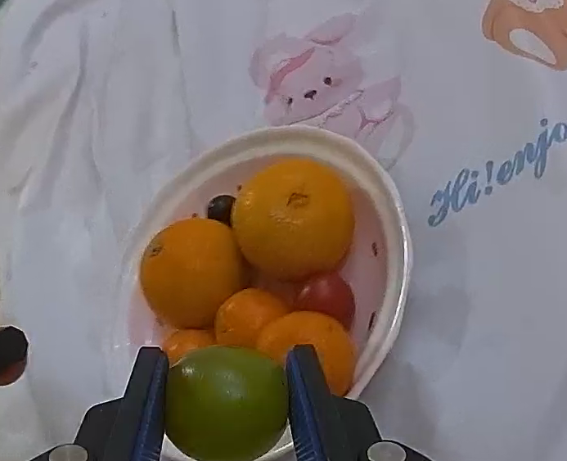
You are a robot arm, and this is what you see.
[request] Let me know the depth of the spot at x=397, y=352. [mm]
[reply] 224mm
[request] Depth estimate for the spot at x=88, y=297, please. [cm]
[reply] 34.3cm
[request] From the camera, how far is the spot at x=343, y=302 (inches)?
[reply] 9.3in
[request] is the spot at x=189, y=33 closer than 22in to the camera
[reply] yes
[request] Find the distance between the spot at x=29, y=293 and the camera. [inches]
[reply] 14.0in
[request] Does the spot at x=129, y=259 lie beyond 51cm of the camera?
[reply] no
